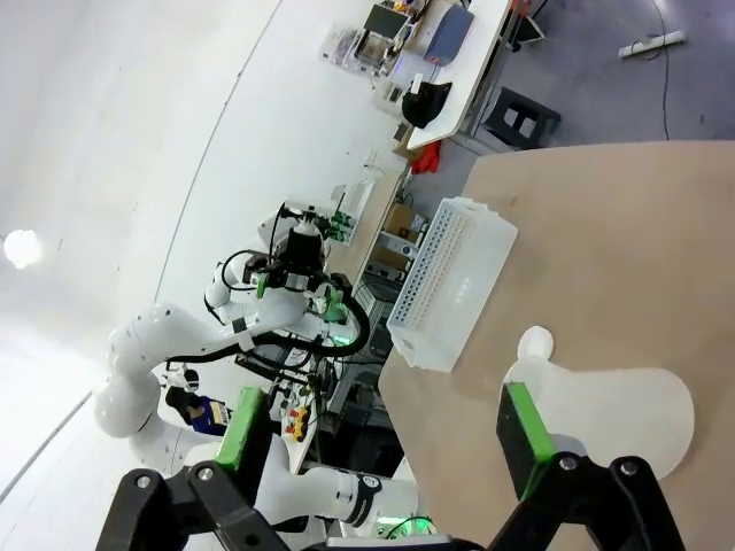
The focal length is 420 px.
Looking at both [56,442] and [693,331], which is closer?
[693,331]

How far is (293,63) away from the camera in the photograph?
4.25 metres

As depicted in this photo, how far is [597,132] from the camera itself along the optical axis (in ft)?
6.12

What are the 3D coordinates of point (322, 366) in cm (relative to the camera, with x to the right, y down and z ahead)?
(-26.7, 46.5, 226.5)

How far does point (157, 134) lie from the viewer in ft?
12.77

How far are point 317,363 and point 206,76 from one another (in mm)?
3545

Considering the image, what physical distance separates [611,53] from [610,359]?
2.43 meters

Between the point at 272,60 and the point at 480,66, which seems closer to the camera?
the point at 480,66

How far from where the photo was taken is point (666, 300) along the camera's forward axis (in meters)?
0.32

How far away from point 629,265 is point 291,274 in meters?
0.45

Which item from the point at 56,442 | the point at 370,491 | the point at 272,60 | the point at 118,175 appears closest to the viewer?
the point at 370,491

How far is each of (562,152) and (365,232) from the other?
1.31m

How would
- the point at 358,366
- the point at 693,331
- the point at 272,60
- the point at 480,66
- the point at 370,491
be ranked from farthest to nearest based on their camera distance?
the point at 272,60 → the point at 358,366 → the point at 480,66 → the point at 370,491 → the point at 693,331

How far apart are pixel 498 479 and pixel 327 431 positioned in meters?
2.19

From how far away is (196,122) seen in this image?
4010 mm

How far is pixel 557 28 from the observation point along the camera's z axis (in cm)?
264.5

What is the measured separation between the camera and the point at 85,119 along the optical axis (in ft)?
11.75

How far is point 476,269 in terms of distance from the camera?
63.0 cm

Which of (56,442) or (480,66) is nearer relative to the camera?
(480,66)

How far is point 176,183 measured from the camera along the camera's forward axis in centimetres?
404.2

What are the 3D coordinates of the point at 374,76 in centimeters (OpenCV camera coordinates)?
(5.8, -246.4, 450.2)

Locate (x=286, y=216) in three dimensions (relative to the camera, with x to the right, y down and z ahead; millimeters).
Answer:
(-129, -104, 625)

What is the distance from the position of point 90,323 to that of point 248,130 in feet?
9.24
